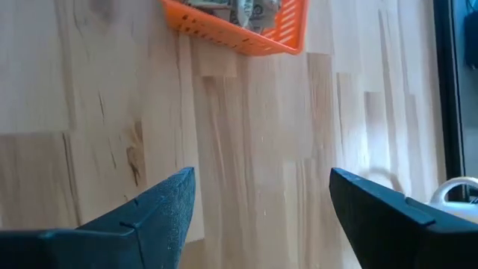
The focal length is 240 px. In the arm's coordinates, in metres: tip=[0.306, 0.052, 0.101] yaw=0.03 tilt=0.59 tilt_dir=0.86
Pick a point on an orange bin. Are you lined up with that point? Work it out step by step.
Orange bin: pixel (210, 27)
Spot straight below the gripper: (200, 163)
Offset right in the image ≈ -0.006 m (measured parallel to the ground, though from here the point appears right of the landing spot)
Offset up in the image ≈ 0.101 m
Image right, in the arm's axes = (cos(yaw), sin(yaw)) = (cos(0.03), sin(0.03)) = (1.000, 0.030)
Image up, in the arm's axes = (-sin(yaw), cos(yaw)) = (-0.030, 1.000)
Move = offset right × image right + offset up × image up = -0.006 × (1.000, 0.030) + 0.101 × (-0.030, 1.000) = (-0.009, 0.101) m
Target = tip + move = (0.306, 0.052) + (-0.009, 0.101) = (0.297, 0.153) m
Distance to move = √((-0.009)² + 0.101²) = 0.101 m
Lined up (within 0.02 m)? 0.101 ≥ 0.02, so no
